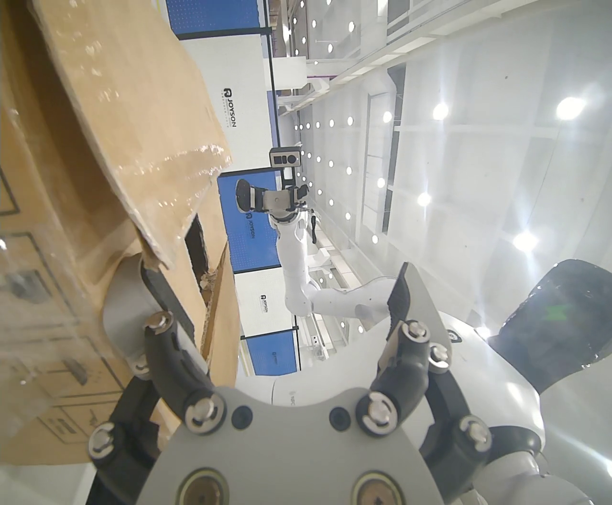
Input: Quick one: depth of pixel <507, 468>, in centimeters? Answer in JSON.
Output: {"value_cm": 26.8}
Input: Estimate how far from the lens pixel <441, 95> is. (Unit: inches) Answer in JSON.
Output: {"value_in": 172.9}
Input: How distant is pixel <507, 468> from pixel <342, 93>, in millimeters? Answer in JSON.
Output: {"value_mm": 8054}
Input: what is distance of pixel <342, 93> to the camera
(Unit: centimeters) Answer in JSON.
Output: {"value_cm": 647.0}
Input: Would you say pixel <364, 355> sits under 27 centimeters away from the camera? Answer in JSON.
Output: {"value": false}
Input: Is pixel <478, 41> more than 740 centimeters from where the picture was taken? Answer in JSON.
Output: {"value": false}
